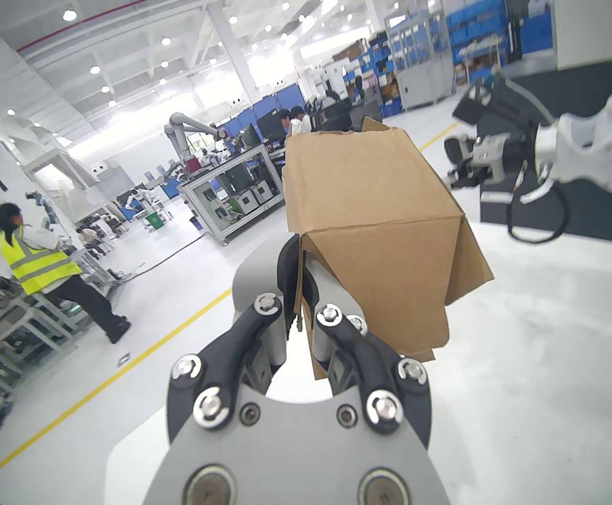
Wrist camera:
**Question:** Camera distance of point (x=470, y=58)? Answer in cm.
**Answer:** 470.4

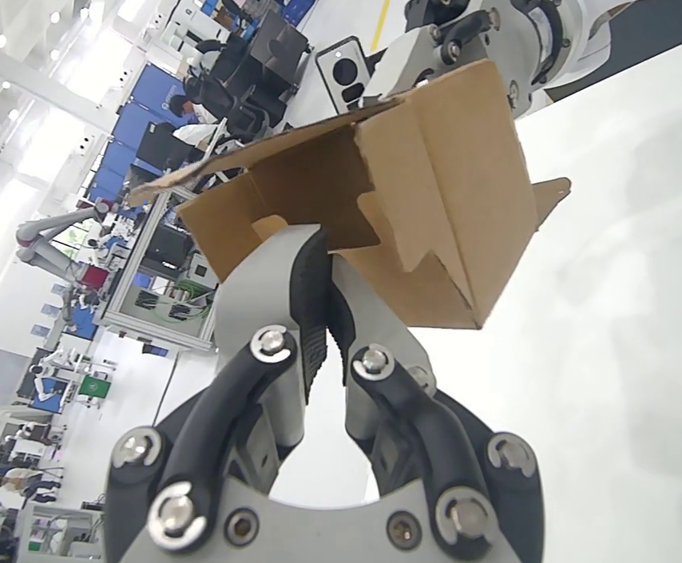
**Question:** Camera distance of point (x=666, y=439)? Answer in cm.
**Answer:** 35.1

